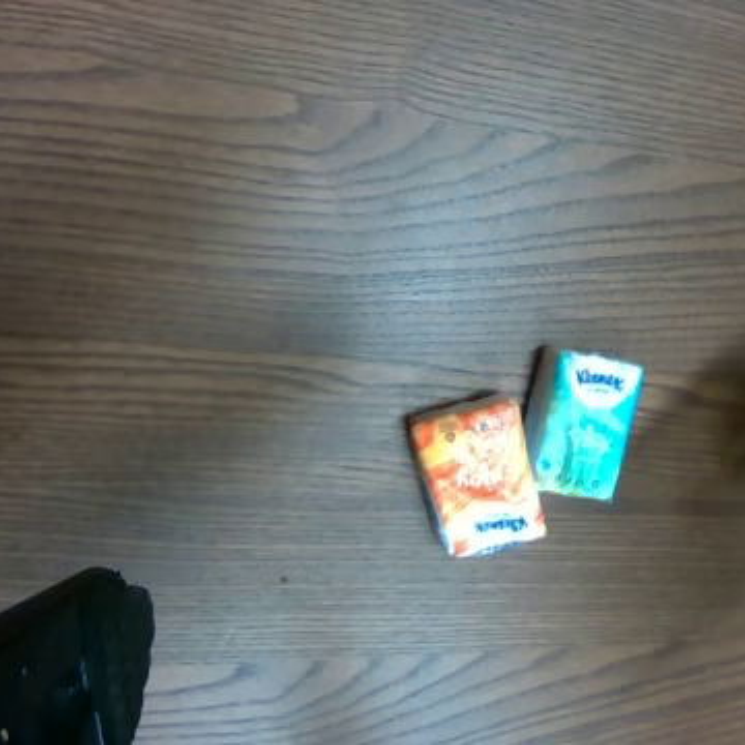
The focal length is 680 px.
Q: Would a block dropped immediately to the image-right of the teal tissue pack near (x=586, y=385) crowd the space between the teal tissue pack near (x=586, y=385) and the orange tissue pack near (x=470, y=452)?
A: no
Q: If the arm swaps the places of the teal tissue pack near (x=586, y=385) and the orange tissue pack near (x=470, y=452), which way does the orange tissue pack near (x=470, y=452) travel in the image, right or left?
A: right
